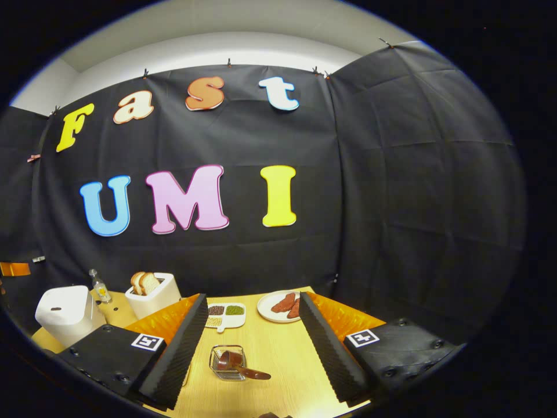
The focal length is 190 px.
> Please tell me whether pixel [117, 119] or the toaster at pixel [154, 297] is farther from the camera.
Pixel [117, 119]
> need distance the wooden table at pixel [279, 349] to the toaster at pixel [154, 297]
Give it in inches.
16.6 in
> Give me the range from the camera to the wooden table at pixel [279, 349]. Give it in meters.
0.372 m
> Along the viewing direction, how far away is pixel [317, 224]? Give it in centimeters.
91.4 cm
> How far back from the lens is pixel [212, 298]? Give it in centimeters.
64.7 cm
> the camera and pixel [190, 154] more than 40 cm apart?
Yes
